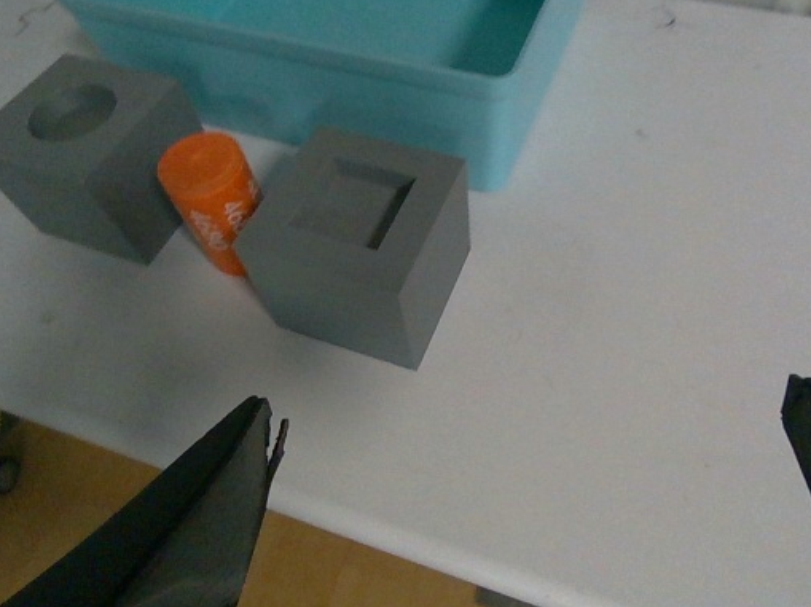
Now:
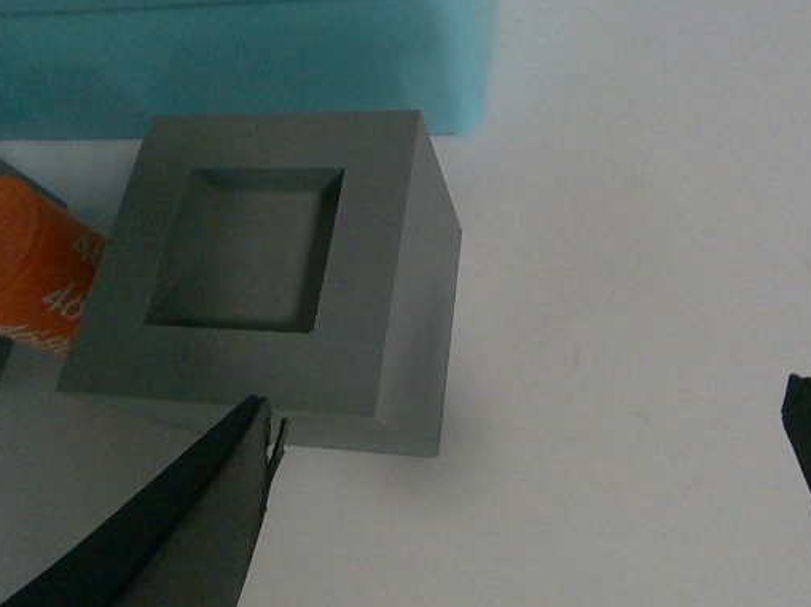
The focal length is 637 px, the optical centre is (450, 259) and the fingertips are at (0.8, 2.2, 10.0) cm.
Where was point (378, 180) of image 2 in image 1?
[432, 187]
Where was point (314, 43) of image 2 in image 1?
[413, 111]
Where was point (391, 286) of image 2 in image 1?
[425, 238]
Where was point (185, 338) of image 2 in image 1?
[310, 236]
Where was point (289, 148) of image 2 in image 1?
[388, 161]
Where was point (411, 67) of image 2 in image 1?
[468, 140]
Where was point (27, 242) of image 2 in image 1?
[230, 172]
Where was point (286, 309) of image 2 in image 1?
[364, 239]
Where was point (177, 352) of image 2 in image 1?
[304, 242]
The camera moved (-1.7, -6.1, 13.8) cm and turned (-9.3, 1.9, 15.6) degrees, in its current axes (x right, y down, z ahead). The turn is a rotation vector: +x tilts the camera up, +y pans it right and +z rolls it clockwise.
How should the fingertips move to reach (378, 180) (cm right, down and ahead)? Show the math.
Match in image 1: (432, 187)
Lens distortion: small
Without the rotation = (432, 187) rotated by (9.3, -1.9, -15.6) degrees = (376, 91)
Disparity in y = 91 − 180 = -89 px
Pixels from centre = 91 − 259 = -168 px
Depth = (focal length × move down − pixels from centre × move ahead) ÷ disparity = (637 × (-6.1) − (-168) × 13.8) ÷ (-89) = (-3885.7 − (-2318.4)) ÷ (-89) = -1567.3 ÷ (-89) = 17.6 cm
Right of the camera = (x − centre x) × depth ÷ focal length = (378 − 450) × 17.6 ÷ 637 = -2.0 cm
Down from the camera = (y − centre y) × depth ÷ focal length = (180 − 259) × 17.6 ÷ 637 = -2.2 cm
Offset = (right, down, depth) − fingertips = (-2.0, -2.2, 17.6) − (0.8, 2.2, 10.0) = (-2.8, -4.4, 7.6) cm
Would closing now pinch that exact spot? no
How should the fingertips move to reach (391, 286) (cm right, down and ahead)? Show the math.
Match in image 1: (425, 238)
Lens distortion: small
Without the rotation = (425, 238) rotated by (9.3, -1.9, -15.6) degrees = (384, 145)
Disparity in y = 145 − 286 = -141 px
Pixels from centre = 145 − 259 = -114 px
Depth = (focal length × move down − pixels from centre × move ahead) ÷ disparity = (637 × (-6.1) − (-114) × 13.8) ÷ (-141) = (-3885.7 − (-1573.2)) ÷ (-141) = -2312.5 ÷ (-141) = 16.4 cm
Right of the camera = (x − centre x) × depth ÷ focal length = (391 − 450) × 16.4 ÷ 637 = -1.5 cm
Down from the camera = (y − centre y) × depth ÷ focal length = (286 − 259) × 16.4 ÷ 637 = 0.7 cm
Offset = (right, down, depth) − fingertips = (-1.5, 0.7, 16.4) − (0.8, 2.2, 10.0) = (-2.3, -1.5, 6.4) cm
Would closing now pinch that exact spot? no
